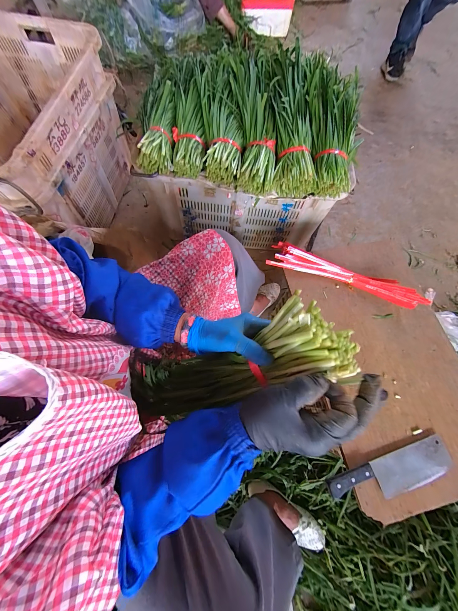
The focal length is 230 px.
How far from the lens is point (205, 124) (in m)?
0.621

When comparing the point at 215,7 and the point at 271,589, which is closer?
the point at 271,589

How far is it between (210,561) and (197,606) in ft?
0.138

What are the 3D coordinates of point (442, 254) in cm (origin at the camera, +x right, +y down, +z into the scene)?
(96.6, -23.1, 102.6)

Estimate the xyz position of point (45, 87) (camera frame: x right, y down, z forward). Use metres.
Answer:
(-0.706, -0.837, 0.872)

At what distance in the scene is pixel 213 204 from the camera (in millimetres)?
749

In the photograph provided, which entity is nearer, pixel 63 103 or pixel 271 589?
pixel 271 589

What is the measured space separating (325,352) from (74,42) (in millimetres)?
1193

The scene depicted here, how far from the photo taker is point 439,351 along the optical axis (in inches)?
21.86

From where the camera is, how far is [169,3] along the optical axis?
1.542 meters

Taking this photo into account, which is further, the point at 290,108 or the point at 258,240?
the point at 258,240

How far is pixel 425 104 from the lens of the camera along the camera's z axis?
4.562ft

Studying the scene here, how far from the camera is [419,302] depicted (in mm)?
550

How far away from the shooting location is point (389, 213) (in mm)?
1121

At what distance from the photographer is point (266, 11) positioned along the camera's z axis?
1551 millimetres

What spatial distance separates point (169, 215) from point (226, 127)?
342 millimetres

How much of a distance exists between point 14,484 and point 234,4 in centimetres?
263.7

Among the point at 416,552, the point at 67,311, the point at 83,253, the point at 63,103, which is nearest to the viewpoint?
the point at 67,311

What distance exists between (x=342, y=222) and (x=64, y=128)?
1103mm

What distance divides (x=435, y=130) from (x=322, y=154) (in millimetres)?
1350

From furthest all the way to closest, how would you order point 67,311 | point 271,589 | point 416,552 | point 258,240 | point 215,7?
point 215,7, point 258,240, point 416,552, point 271,589, point 67,311

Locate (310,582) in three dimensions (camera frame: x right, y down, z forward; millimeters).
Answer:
(208, 711, 582)

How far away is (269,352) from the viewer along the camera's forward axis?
0.271m
